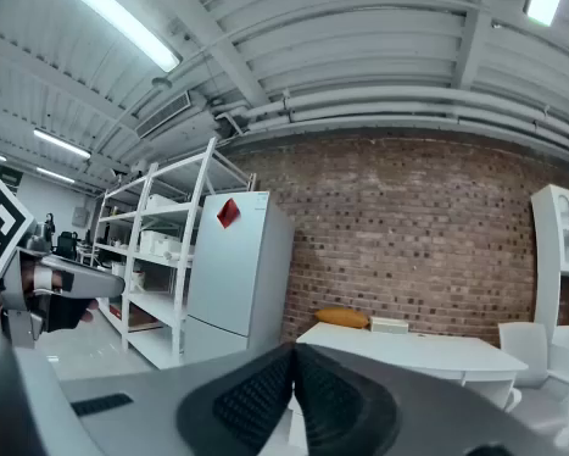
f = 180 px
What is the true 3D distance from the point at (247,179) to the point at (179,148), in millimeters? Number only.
1514
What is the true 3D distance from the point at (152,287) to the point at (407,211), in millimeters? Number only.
3089
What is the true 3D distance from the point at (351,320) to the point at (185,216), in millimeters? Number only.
1563
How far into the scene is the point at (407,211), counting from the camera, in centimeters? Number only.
129.8
